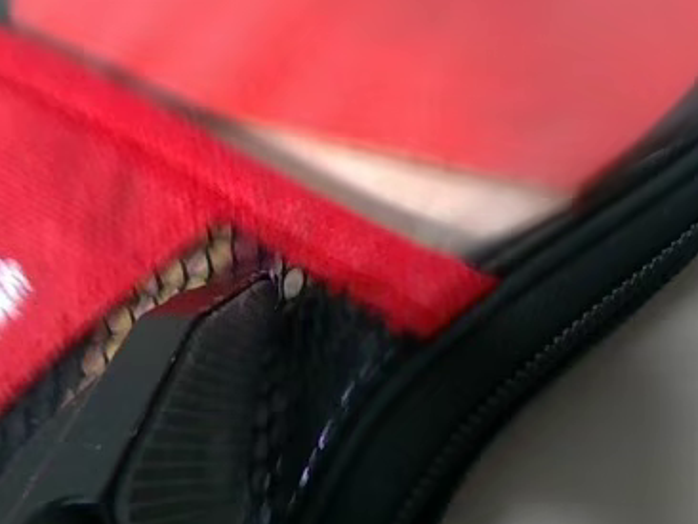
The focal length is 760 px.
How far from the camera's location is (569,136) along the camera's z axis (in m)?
0.10

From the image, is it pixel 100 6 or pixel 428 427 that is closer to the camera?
pixel 428 427

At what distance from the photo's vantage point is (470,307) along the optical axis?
0.303 feet

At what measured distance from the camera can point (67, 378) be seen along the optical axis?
0.12m

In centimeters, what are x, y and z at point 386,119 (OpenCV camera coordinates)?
(0.6, -2.1, 11.1)

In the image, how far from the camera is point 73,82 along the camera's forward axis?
137 millimetres

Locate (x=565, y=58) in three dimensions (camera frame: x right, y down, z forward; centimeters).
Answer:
(3.0, -2.8, 10.1)

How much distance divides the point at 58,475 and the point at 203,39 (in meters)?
0.08

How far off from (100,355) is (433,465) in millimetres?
53

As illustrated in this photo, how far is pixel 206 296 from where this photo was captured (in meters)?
0.09

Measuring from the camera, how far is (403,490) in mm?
94

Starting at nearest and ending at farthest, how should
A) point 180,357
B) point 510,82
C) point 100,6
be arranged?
point 180,357 → point 510,82 → point 100,6

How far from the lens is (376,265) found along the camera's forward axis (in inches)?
3.96

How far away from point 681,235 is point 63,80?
0.11m

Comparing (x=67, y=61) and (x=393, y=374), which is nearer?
(x=393, y=374)

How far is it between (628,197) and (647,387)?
0.096 feet

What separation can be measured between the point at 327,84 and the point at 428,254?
0.115 feet

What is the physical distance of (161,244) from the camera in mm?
117

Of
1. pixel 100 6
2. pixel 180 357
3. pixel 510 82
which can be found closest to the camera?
pixel 180 357

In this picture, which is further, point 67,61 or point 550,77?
point 67,61

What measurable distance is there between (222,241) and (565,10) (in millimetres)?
60

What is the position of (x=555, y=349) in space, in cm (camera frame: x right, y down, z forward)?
(2.6, 1.1, 9.3)

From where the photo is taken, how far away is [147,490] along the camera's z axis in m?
0.07
